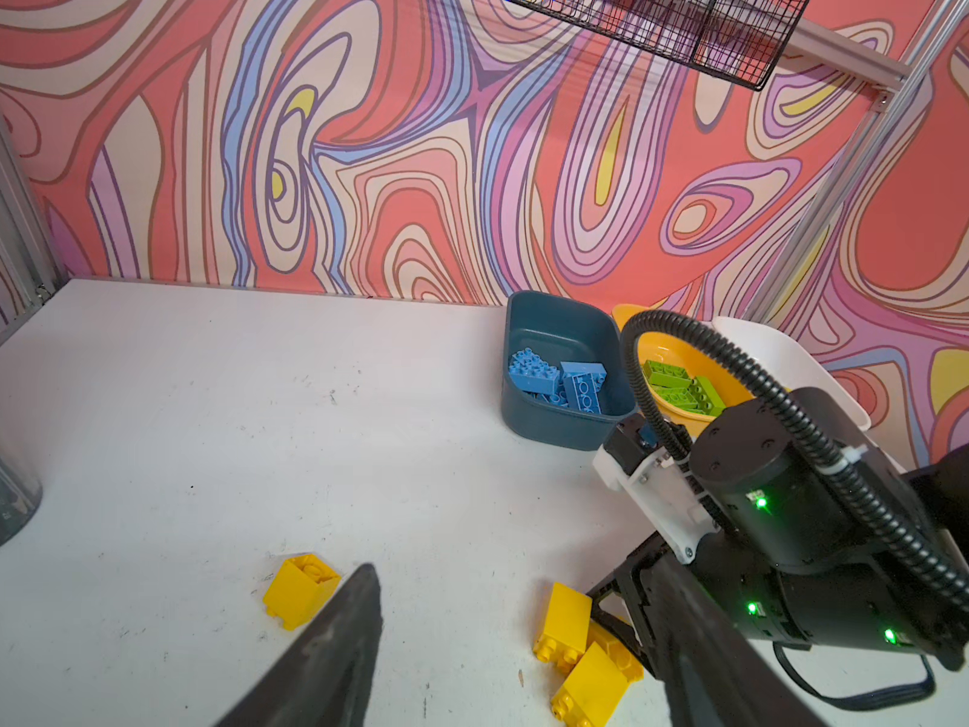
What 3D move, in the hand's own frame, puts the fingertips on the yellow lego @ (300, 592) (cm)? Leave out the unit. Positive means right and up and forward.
-14.4, -17.3, +12.3
